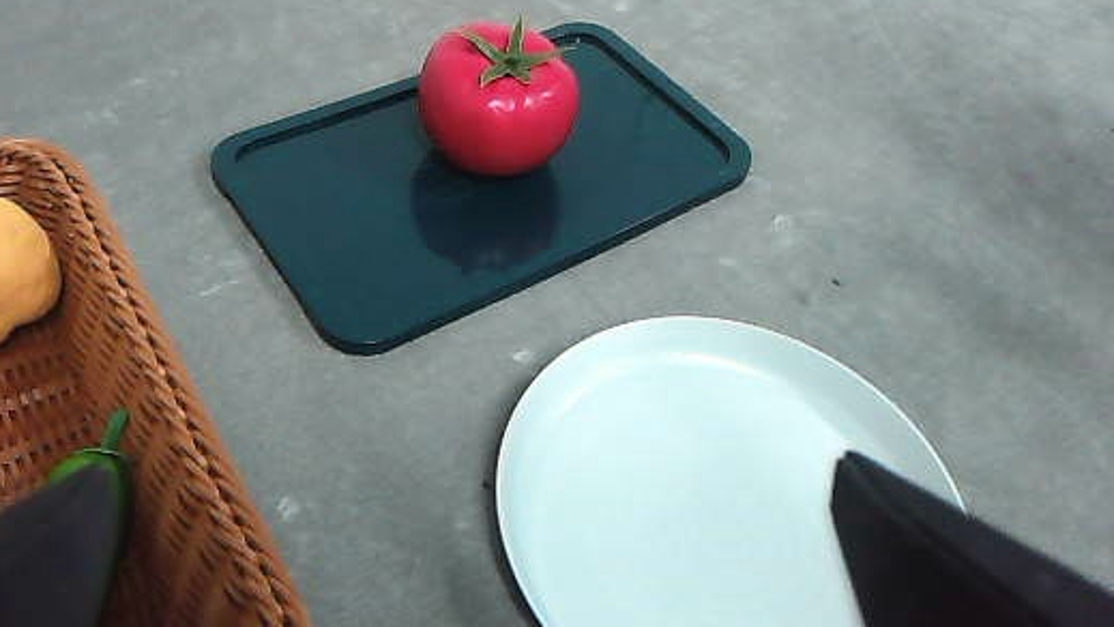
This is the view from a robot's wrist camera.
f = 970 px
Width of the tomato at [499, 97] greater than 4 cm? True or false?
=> true
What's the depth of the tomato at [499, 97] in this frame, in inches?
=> 18.9 in
